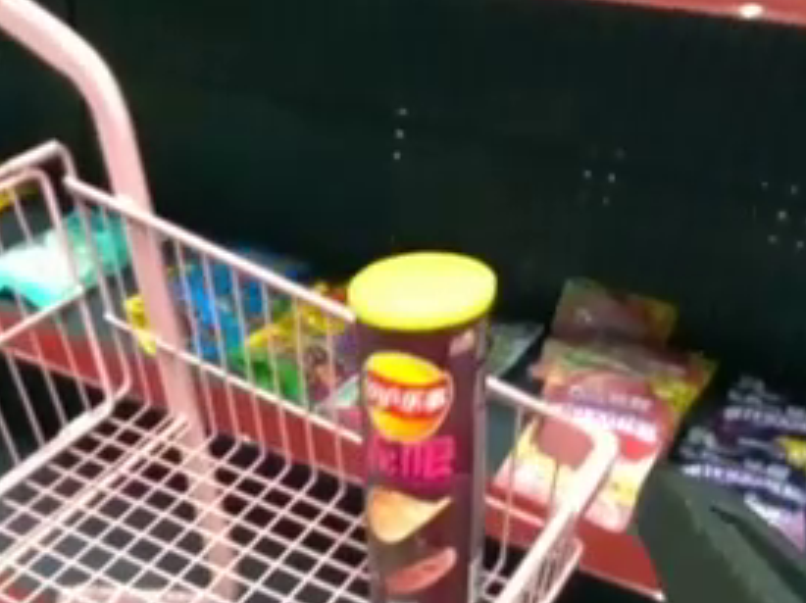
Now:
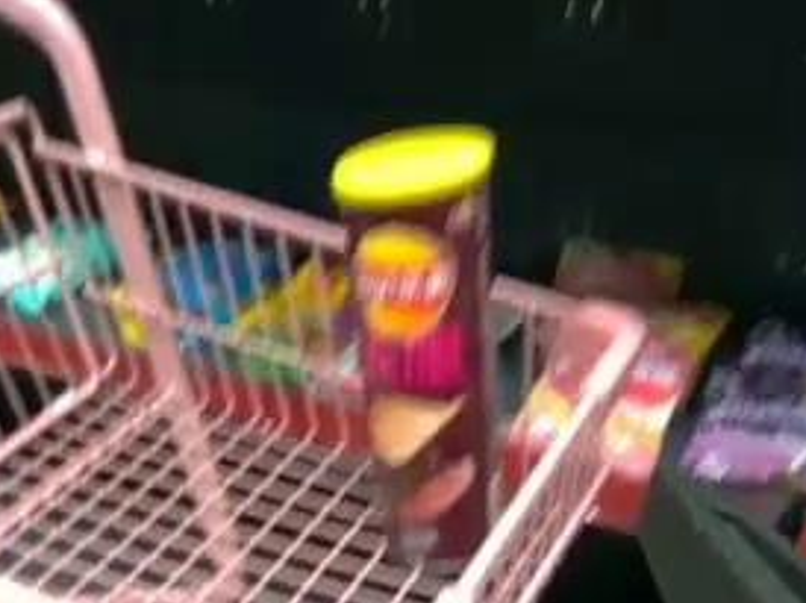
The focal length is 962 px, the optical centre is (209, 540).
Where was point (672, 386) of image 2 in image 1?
[654, 441]
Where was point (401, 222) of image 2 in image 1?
[408, 345]
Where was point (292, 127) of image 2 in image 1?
[312, 144]
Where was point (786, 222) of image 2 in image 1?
[777, 282]
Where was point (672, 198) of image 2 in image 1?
[671, 249]
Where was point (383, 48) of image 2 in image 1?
[406, 78]
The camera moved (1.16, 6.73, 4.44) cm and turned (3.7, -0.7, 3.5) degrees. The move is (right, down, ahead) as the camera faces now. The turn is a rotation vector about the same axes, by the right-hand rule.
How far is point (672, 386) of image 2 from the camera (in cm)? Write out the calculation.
In image 1: (654, 441)
Lens distortion: small
Without the rotation = (654, 441) rotated by (-3.7, 0.7, -3.5) degrees = (661, 476)
Disparity in y = 476 - 386 = 90 px
Pixels from centre = 476 - 540 = -64 px
Depth = (focal length × move down - pixels from centre × move ahead) / disparity = (962 × 6.73 - (-64) × 4.44) / 90 = (6474.26 - (-284.16)) / 90 = 6758.42 / 90 = 75.1 cm
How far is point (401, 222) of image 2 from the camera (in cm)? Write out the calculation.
In image 1: (408, 345)
Lens distortion: small
Without the rotation = (408, 345) rotated by (-3.7, 0.7, -3.5) degrees = (408, 397)
Disparity in y = 397 - 222 = 175 px
Pixels from centre = 397 - 540 = -143 px
Depth = (focal length × move down - pixels from centre × move ahead) / disparity = (962 × 6.73 - (-143) × 4.44) / 175 = (6474.26 - (-634.92)) / 175 = 7109.18 / 175 = 40.6 cm
